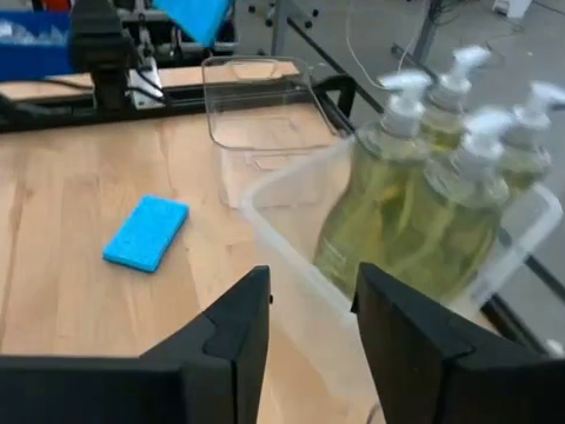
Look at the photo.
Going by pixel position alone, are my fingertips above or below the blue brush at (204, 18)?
below
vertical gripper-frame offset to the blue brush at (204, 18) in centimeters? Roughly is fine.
up: 10 centimeters
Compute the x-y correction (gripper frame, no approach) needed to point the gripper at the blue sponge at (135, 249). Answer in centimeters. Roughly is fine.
left: 17 centimeters and down: 13 centimeters
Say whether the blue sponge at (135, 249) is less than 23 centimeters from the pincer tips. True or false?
false
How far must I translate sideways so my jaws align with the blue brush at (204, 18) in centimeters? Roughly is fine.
left: 6 centimeters
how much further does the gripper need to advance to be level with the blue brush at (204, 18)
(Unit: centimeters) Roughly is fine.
24 centimeters
